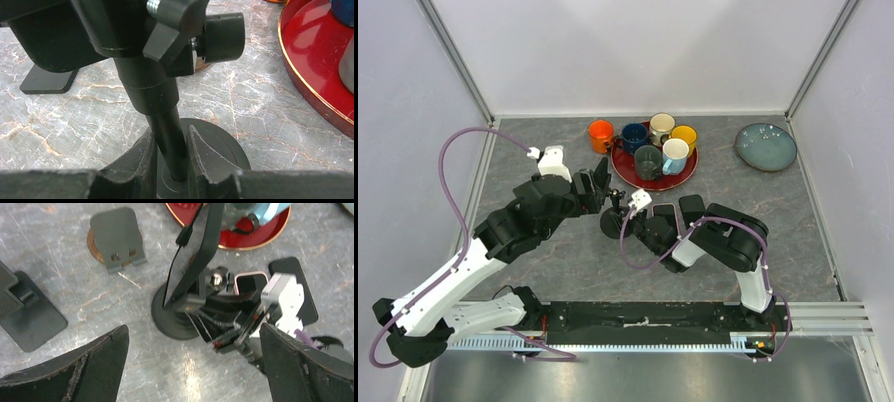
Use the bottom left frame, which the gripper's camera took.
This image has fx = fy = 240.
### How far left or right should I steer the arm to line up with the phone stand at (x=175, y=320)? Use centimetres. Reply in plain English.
The lateral shift required before the jaws line up with the phone stand at (x=175, y=320) is 3.4 centimetres to the left.

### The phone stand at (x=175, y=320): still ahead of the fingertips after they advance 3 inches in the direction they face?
yes

